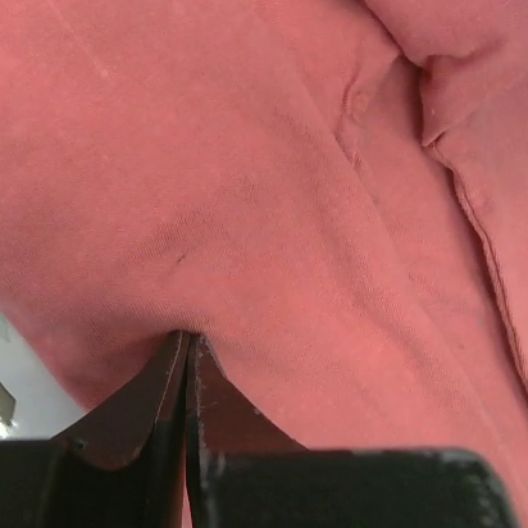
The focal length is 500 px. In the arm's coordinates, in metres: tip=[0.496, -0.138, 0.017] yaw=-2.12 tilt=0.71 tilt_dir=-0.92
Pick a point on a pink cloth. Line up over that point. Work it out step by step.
Pink cloth: pixel (237, 149)
Going straight down, the gripper lands at: (187, 340)
Error right in the image ≈ 0.014 m
Error up in the image ≈ 0.056 m
Image right, in the arm's axes = (cos(yaw), sin(yaw)) = (cos(-2.12), sin(-2.12)) = (-0.522, -0.853)
Image up, in the arm's axes = (-sin(yaw), cos(yaw)) = (0.853, -0.522)
Move = error right × image right + error up × image up = 0.014 × (-0.522, -0.853) + 0.056 × (0.853, -0.522) = (0.040, -0.041) m
Target = tip + move = (0.496, -0.138) + (0.040, -0.041) = (0.536, -0.179) m
Length of the move = √(0.040² + (-0.041)²) = 0.057 m
Already lined up (within 0.02 m)? 0.057 ≥ 0.02, so no
